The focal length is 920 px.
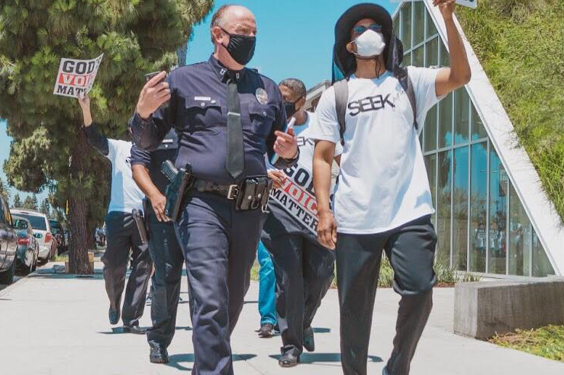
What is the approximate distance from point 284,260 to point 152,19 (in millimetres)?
16175

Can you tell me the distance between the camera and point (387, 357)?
7181 millimetres

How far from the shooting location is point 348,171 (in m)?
4.65

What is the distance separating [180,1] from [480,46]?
25.2 ft

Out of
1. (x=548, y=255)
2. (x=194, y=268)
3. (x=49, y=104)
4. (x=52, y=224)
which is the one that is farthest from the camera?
(x=52, y=224)

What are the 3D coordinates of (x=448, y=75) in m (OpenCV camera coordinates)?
(0.84, -0.57, 4.68)

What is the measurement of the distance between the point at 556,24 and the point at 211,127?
666 cm

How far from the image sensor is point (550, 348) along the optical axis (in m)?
8.17

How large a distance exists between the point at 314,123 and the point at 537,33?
6166 mm

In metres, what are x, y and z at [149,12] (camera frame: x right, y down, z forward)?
(-3.16, -4.17, 21.75)

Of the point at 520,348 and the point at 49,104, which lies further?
the point at 49,104

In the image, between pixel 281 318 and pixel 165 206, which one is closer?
pixel 165 206

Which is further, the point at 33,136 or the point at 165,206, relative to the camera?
the point at 33,136

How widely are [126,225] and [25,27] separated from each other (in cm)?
1334

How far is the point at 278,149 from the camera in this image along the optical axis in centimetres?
486

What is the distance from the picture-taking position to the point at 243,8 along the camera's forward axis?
15.9 feet

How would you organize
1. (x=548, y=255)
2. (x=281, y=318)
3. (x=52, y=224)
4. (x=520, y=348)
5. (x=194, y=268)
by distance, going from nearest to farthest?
(x=194, y=268)
(x=281, y=318)
(x=520, y=348)
(x=548, y=255)
(x=52, y=224)

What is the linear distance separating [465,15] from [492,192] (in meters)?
7.68

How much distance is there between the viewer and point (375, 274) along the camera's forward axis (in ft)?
15.3

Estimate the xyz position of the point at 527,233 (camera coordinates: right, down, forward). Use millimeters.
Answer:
(4600, 864, 17402)

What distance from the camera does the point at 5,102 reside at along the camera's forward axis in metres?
20.9

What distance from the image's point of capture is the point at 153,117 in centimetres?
475

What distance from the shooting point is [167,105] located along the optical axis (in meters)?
4.70
